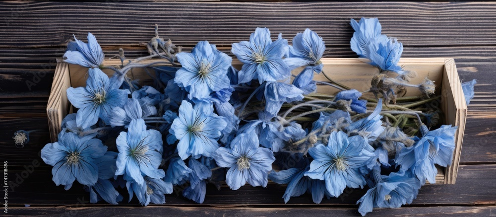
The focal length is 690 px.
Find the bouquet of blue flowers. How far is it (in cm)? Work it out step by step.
Pixel: (249, 122)
Edge pixels: (62, 125), (455, 128)
Apparent span = sqrt((455 - 62)**2 + (128 - 125)**2) = 393 px
Physical span ~ 28.9 cm
Distance from the camera = focal length * physical span / apparent span = 690 * 28.9 / 393 = 50.7 cm
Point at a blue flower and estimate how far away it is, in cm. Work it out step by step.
Pixel: (340, 162)
Edge pixels: (323, 180), (363, 138)
Apparent span = sqrt((363 - 323)**2 + (180 - 138)**2) = 58 px
Physical span ~ 4.2 cm
Distance from the camera = focal length * physical span / apparent span = 690 * 4.2 / 58 = 50.0 cm
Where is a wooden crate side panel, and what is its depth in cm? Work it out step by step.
Pixel: (453, 113)
Edge pixels: (451, 58), (455, 181)
Apparent span = sqrt((455 - 451)**2 + (181 - 58)**2) = 123 px
Physical span ~ 9.5 cm
Distance from the camera = focal length * physical span / apparent span = 690 * 9.5 / 123 = 53.3 cm
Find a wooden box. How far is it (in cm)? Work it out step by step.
Pixel: (332, 67)
Edge pixels: (52, 85), (463, 97)
Apparent span = sqrt((463 - 52)**2 + (97 - 85)**2) = 411 px
Physical span ~ 32.1 cm
Distance from the camera = focal length * physical span / apparent span = 690 * 32.1 / 411 = 53.9 cm
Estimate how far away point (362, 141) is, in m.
0.497
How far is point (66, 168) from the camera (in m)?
0.507
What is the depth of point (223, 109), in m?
0.501
